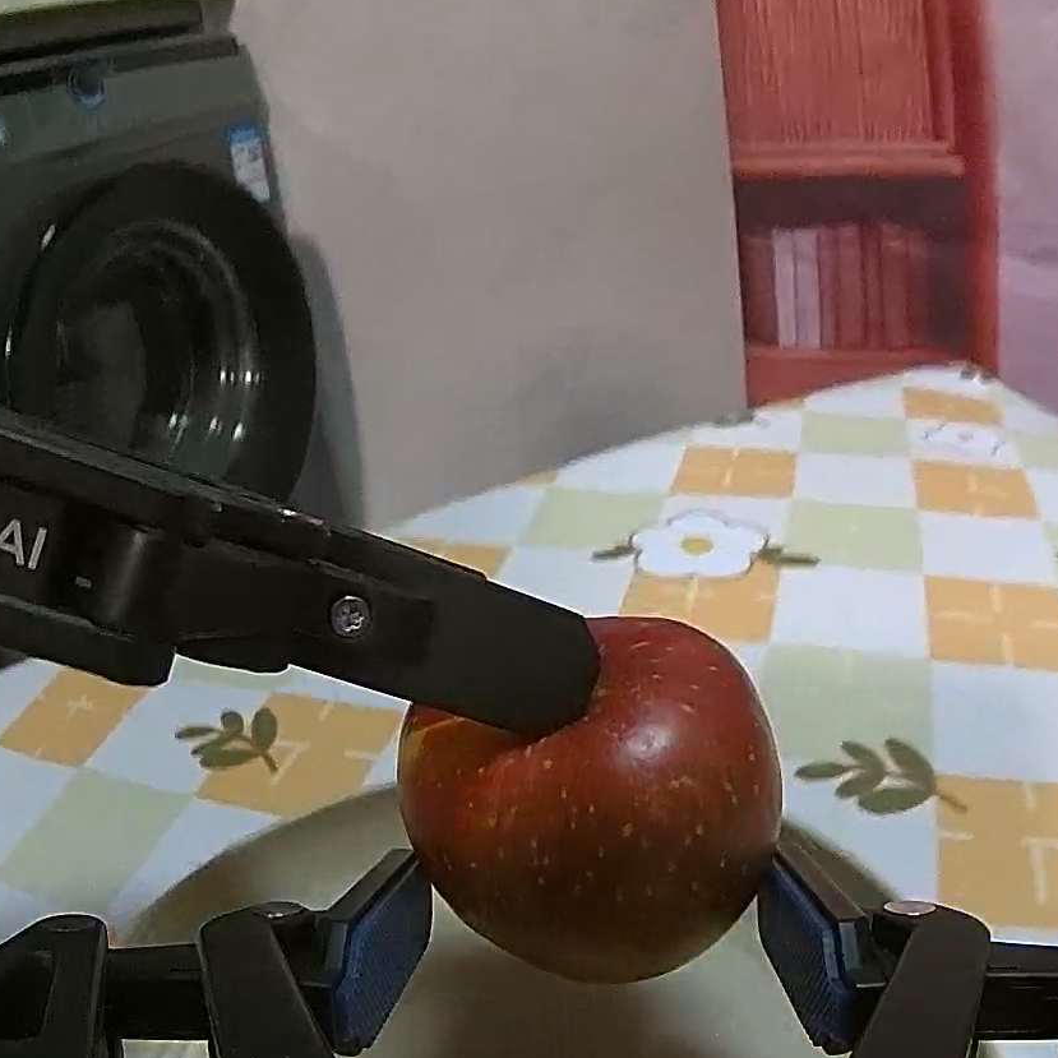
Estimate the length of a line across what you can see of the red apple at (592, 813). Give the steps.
Physical size: about 5.3 cm
Edge pixels: (436, 891), (769, 727)
Apparent size = sqrt((769 - 436)^2 + (891 - 727)^2) = 371 px
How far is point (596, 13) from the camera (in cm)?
90.6
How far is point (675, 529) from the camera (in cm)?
39.6
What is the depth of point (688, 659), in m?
0.13
